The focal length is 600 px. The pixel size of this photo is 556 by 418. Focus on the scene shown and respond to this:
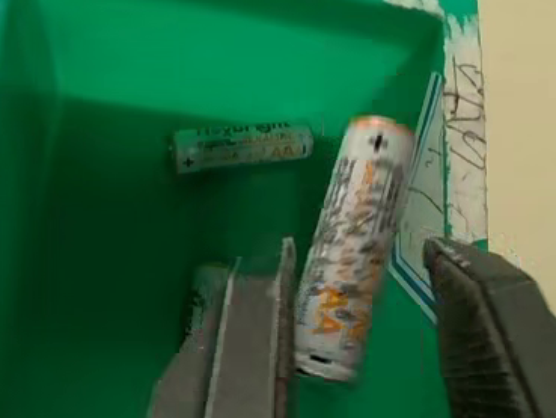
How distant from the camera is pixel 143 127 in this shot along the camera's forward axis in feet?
0.658

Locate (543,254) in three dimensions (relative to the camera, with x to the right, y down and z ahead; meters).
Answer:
(0.105, 0.018, 0.236)

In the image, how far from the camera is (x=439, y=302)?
92mm

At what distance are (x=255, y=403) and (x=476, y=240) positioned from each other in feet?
0.329

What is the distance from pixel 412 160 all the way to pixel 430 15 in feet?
0.128

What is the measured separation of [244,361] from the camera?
6.6cm

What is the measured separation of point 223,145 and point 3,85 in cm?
8.6

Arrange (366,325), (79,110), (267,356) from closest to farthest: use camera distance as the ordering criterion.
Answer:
(267,356) → (366,325) → (79,110)

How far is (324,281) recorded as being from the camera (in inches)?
5.53

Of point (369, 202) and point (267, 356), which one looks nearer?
point (267, 356)

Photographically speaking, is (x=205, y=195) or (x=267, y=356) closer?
(x=267, y=356)

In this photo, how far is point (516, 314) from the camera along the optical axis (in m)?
0.072

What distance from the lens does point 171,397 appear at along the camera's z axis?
65 millimetres

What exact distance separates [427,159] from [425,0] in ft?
0.138

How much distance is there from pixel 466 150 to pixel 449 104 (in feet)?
0.041

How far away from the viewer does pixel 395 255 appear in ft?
0.527

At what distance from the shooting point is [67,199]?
0.187 m

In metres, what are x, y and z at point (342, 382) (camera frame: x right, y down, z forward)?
(0.014, 0.038, 0.131)

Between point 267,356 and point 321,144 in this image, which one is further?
point 321,144

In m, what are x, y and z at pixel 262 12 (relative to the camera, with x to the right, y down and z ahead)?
(-0.004, -0.051, 0.155)

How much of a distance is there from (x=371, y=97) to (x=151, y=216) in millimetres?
81

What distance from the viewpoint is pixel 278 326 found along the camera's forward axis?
0.071m

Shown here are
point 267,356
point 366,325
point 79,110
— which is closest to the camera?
point 267,356
